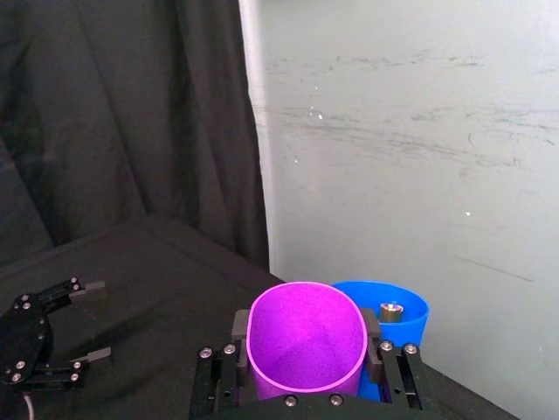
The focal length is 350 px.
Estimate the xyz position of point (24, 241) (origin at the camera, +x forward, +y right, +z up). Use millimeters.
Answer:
(663, -496, -61)

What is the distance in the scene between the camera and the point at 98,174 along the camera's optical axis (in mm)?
718

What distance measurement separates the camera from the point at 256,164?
875 mm

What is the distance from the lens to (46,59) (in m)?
0.605

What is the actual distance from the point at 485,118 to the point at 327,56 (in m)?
0.315

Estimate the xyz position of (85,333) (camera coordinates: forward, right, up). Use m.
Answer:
(0.463, -0.263, -0.167)

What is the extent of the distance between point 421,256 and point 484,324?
161mm

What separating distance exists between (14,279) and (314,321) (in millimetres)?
659

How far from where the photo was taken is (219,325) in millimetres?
458

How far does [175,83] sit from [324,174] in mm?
383

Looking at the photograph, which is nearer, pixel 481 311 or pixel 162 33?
pixel 481 311

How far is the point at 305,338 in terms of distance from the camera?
0.557ft

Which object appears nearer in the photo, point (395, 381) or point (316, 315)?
point (395, 381)

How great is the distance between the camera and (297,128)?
31.47 inches

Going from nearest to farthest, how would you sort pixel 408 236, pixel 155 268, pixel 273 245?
pixel 155 268, pixel 408 236, pixel 273 245

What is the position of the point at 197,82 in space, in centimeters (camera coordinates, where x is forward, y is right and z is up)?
(76.6, -18.1, 28.6)

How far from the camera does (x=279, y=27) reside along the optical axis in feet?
2.397

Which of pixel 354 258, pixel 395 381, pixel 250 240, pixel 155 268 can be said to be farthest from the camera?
pixel 250 240

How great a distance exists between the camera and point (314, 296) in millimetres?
164

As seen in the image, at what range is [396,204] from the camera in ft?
2.222

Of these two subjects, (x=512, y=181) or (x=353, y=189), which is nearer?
(x=512, y=181)

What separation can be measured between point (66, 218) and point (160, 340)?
422mm

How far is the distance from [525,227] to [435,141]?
190 mm
